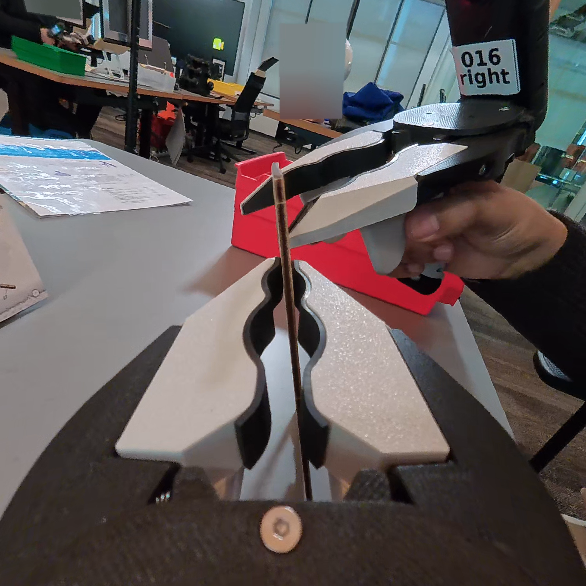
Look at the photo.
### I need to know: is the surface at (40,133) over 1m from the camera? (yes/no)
Yes

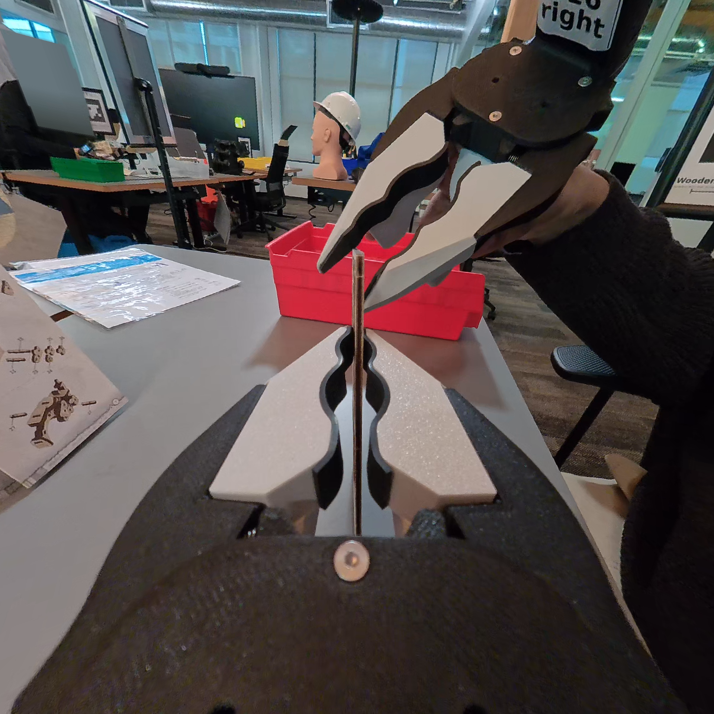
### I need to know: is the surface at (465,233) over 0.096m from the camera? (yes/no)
Yes

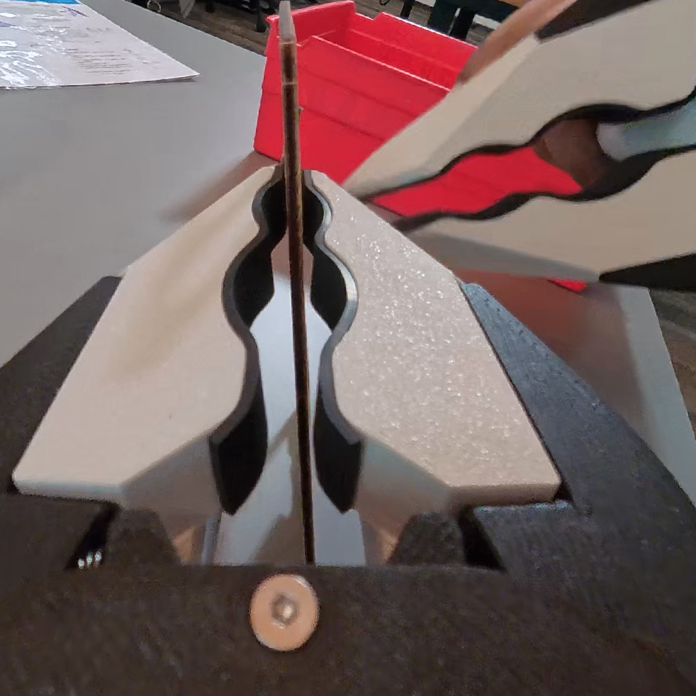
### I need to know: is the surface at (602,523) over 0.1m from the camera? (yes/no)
No

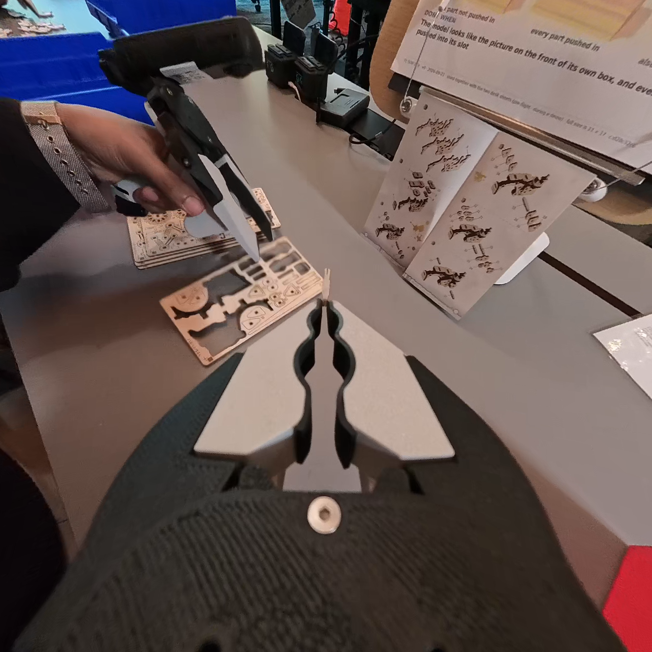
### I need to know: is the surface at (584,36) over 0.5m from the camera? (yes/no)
No

